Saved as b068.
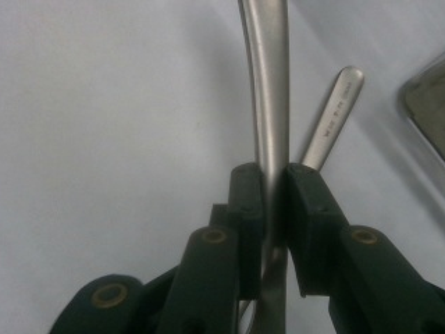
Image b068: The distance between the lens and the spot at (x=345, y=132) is 5.6 inches.
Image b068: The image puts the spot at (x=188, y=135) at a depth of 5.5 inches.
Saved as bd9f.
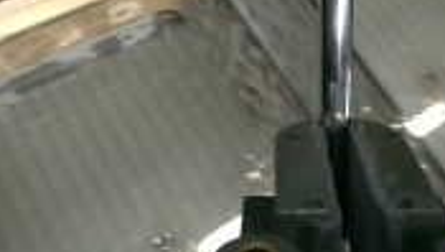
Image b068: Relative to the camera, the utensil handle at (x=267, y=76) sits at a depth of 3.4 inches.
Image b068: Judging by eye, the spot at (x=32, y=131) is 5.5 inches from the camera.
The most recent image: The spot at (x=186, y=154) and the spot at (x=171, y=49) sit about 2.6 inches from each other.
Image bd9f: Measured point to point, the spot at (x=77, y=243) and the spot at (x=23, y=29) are 4.5 inches apart.
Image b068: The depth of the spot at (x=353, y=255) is 2.3 inches.
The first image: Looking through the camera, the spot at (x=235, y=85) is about 5.6 inches away.
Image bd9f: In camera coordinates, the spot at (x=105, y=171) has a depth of 11.8 inches.
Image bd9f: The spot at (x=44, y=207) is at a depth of 11.5 inches.
